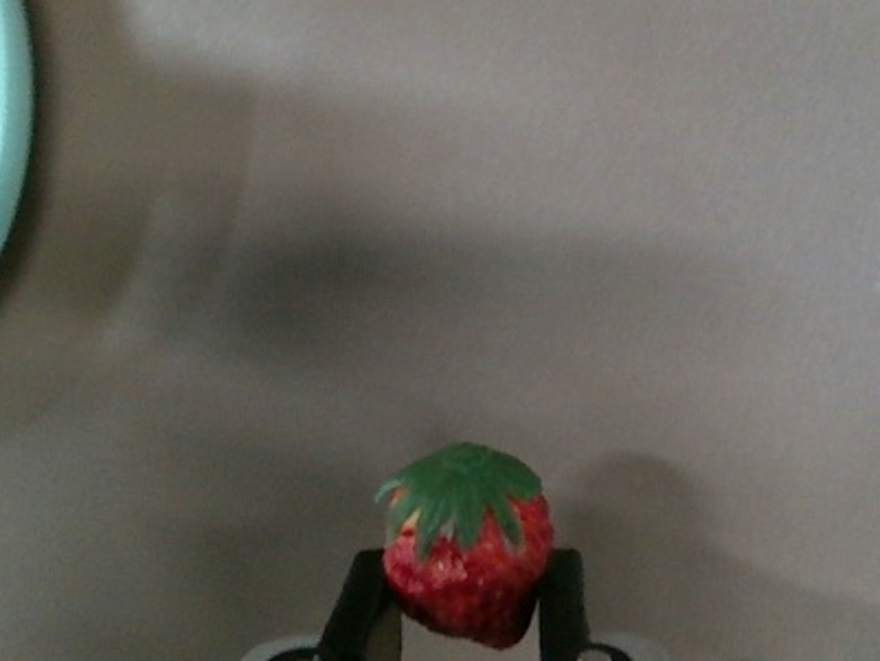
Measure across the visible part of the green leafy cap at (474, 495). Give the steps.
Physical size ≈ 2.6 cm
Endpoints: (390, 506), (540, 488)
Apparent size = √((540 − 390)² + (506 − 488)²) = 151 px
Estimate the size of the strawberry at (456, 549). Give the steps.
Physical size ≈ 3.1 cm
Endpoints: (433, 628), (486, 449)
Apparent size = √((486 − 433)² + (628 − 449)²) = 187 px
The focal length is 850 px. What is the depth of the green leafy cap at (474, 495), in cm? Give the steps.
Depth = focal length × physical size ÷ apparent size = 850 × 2.6 ÷ 151 = 14.6 cm
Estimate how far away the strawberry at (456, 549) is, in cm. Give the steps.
Depth = focal length × physical size ÷ apparent size = 850 × 3.1 ÷ 187 = 14.1 cm
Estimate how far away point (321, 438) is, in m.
0.212
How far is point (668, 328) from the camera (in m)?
0.189
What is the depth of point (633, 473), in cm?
19.2
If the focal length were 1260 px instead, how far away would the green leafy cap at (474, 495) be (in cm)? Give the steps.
Depth = focal length × physical size ÷ apparent size = 1260 × 2.6 ÷ 151 = 21.7 cm
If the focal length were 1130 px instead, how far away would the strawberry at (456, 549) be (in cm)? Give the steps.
Depth = focal length × physical size ÷ apparent size = 1130 × 3.1 ÷ 187 = 18.7 cm
